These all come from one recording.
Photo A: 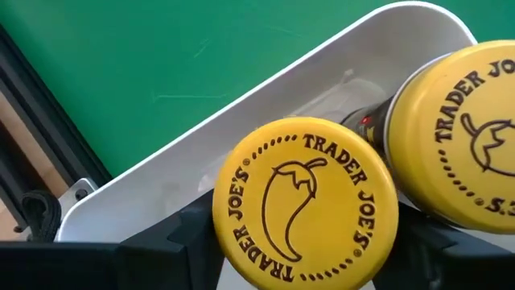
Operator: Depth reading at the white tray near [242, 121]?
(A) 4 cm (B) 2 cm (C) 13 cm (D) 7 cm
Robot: C
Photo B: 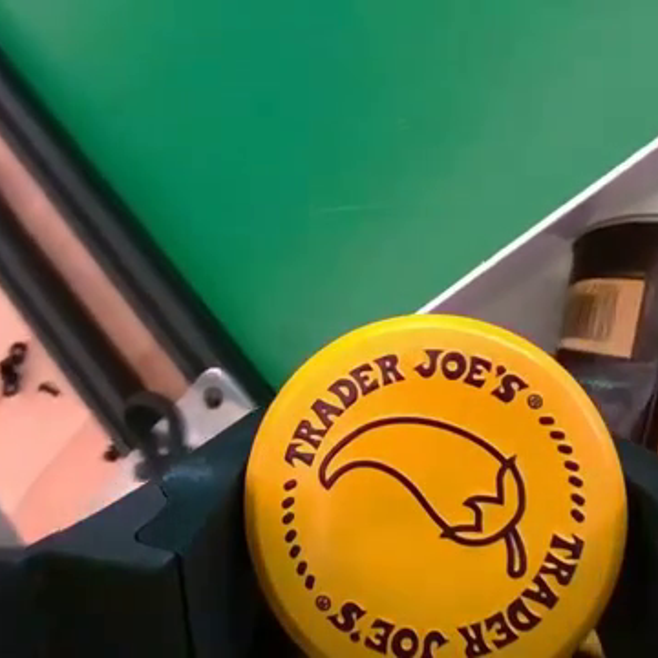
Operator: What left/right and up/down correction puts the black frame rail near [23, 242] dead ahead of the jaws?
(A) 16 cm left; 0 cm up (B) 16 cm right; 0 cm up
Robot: A
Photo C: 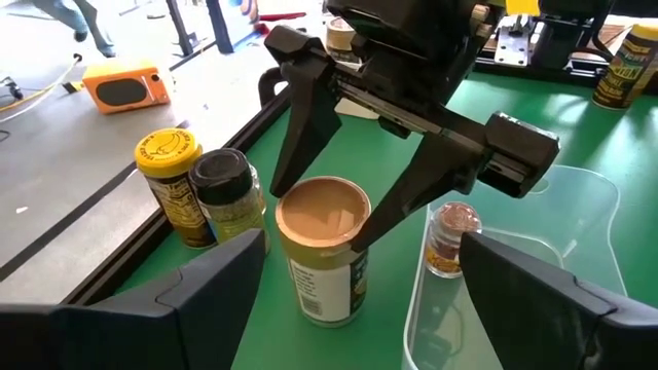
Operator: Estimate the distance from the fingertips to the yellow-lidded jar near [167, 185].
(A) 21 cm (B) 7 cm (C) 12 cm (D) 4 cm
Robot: A
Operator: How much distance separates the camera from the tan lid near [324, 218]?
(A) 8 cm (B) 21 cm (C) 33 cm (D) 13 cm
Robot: B
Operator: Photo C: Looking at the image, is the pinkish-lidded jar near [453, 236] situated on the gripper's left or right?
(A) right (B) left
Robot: A
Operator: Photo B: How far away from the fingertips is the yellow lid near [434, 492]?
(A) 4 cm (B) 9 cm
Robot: A
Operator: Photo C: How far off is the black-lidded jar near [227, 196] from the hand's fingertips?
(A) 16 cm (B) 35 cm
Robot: A
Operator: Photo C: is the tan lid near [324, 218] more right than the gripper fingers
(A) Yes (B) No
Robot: B
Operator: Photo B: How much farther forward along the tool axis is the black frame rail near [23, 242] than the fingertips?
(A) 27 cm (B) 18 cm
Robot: B
